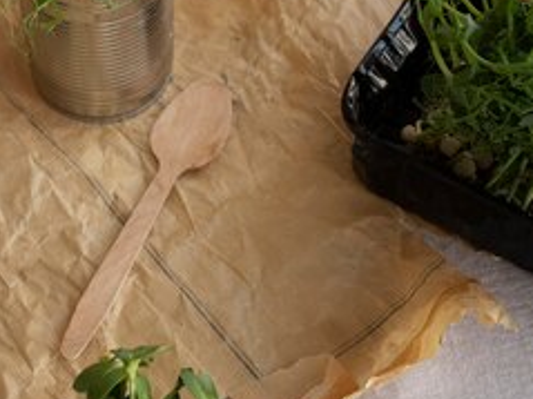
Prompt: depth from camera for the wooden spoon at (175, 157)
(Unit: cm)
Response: 89.5

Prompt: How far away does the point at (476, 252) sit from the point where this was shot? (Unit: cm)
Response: 85.1

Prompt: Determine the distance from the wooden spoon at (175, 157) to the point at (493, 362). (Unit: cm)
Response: 17.7

